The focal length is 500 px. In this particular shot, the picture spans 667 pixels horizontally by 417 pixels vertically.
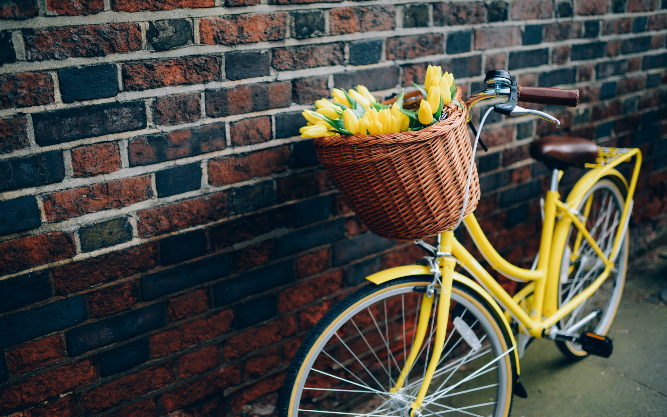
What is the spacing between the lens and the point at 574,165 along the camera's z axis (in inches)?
75.9

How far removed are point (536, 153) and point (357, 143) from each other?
3.53ft

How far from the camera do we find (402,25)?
176 cm

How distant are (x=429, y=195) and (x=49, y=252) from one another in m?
0.97

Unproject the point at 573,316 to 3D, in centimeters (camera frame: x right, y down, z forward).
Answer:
(104, 47, 217)

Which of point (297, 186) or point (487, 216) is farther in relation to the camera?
point (487, 216)

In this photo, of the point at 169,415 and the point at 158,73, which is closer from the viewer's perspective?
the point at 158,73

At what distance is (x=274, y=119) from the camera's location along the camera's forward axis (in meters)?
1.56

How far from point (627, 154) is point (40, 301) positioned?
7.09 ft

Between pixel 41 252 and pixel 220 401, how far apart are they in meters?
0.78

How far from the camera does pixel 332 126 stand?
1227 millimetres

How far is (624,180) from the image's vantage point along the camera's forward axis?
7.21 ft

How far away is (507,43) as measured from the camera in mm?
2072

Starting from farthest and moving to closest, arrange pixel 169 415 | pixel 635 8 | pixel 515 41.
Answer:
1. pixel 635 8
2. pixel 515 41
3. pixel 169 415

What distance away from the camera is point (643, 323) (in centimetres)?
249

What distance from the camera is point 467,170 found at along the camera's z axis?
4.23 feet

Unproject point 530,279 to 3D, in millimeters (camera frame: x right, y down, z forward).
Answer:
(726, 261, 1827)

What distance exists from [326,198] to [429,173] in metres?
0.62

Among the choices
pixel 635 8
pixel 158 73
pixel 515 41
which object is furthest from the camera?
pixel 635 8

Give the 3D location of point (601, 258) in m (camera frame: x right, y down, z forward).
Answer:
(1.14, 0.21, 2.11)

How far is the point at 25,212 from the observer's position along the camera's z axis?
1215 mm

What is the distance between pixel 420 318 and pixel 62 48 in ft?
3.85

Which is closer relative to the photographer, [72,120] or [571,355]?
[72,120]
